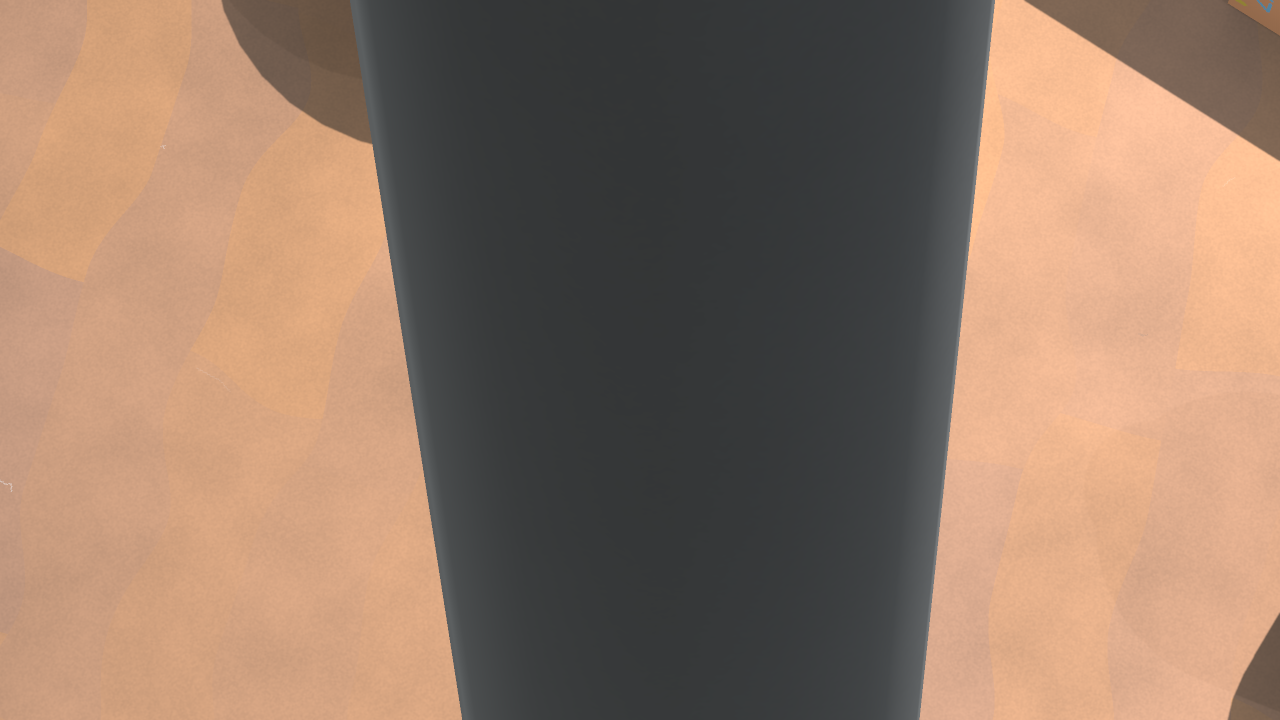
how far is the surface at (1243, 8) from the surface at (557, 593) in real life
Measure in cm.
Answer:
64.9
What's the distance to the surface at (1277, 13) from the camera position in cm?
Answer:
89.7
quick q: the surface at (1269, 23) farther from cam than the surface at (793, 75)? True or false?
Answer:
True.
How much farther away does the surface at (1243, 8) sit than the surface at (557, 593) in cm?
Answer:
61.9
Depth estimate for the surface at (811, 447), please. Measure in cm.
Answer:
26.5
